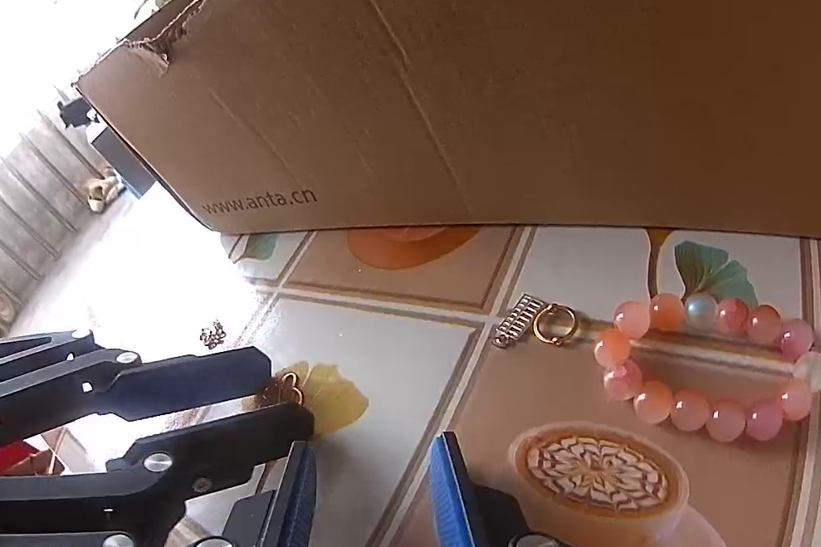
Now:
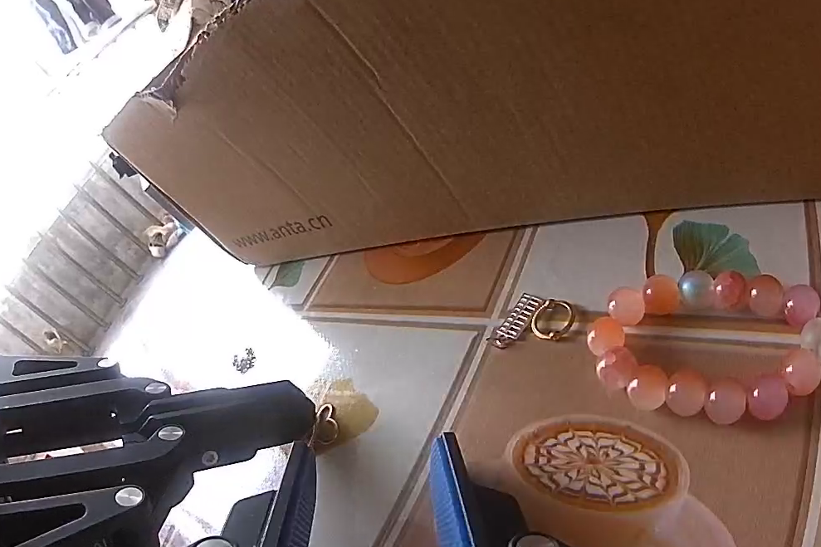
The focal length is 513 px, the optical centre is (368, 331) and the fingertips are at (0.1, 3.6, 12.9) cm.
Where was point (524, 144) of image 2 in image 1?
[549, 147]
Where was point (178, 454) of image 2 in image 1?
[169, 481]
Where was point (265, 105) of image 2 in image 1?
[275, 71]
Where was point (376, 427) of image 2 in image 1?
[366, 418]
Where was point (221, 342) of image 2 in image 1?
[185, 314]
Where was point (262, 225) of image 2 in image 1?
[239, 193]
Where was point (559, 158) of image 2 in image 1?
[580, 166]
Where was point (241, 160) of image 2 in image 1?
[232, 125]
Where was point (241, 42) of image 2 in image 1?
[260, 1]
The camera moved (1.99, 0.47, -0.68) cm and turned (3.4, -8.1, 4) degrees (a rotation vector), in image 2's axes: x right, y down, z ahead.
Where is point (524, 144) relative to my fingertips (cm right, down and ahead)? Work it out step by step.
Same point in image 1: (549, 147)
Lens distortion: noticeable, but triangulation still works here
Without the rotation = (549, 147) rotated by (-3.4, 8.1, -4) degrees = (617, 156)
Shift in x = 617 - 524 = 93 px
Pixels from centre = 617 - 368 = 249 px
Depth = (focal length · move right - pixels from centre · move ahead) / shift = (513 · 1.99 - 249 · (-0.68)) / 93 = (1020.87 - (-169.32)) / 93 = 1190.19 / 93 = 12.8 cm
Right of the camera ≈ 4.2 cm
Down from the camera ≈ -5.1 cm
From the fingertips = (right, down, depth) - fingertips = (4.2, -5.1, 12.8) - (0.1, 3.6, 12.9) = (4.1, -8.7, -0.1) cm
Between the fingers? no
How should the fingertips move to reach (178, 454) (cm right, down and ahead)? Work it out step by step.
Same point in image 1: (169, 481)
Lens distortion: noticeable, but triangulation still works here
Without the rotation = (169, 481) rotated by (-3.4, 8.1, -4) degrees = (257, 518)
Shift in x = 257 - 178 = 79 px
Pixels from centre = 257 - 368 = -111 px
Depth = (focal length · move right - pixels from centre · move ahead) / shift = (513 · 1.99 - (-111) · (-0.68)) / 79 = (1020.87 - 75.48) / 79 = 945.39 / 79 = 12.0 cm
Right of the camera ≈ -4.7 cm
Down from the camera ≈ 3.1 cm
From the fingertips = (right, down, depth) - fingertips = (-4.7, 3.1, 12.0) - (0.1, 3.6, 12.9) = (-4.8, -0.5, -0.9) cm
Between the fingers? maybe
